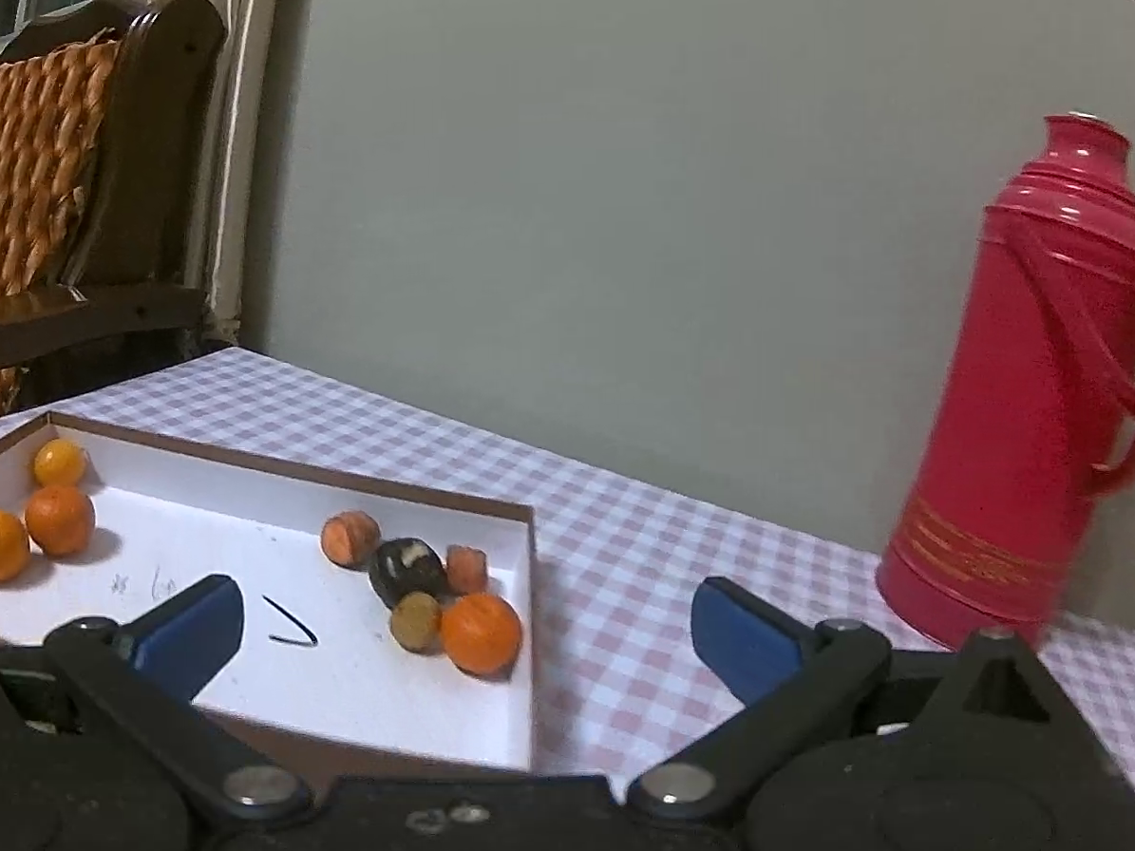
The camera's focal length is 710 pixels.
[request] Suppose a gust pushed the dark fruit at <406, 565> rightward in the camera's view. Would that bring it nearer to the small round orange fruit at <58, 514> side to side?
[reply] no
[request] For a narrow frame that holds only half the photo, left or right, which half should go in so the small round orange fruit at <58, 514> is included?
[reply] left
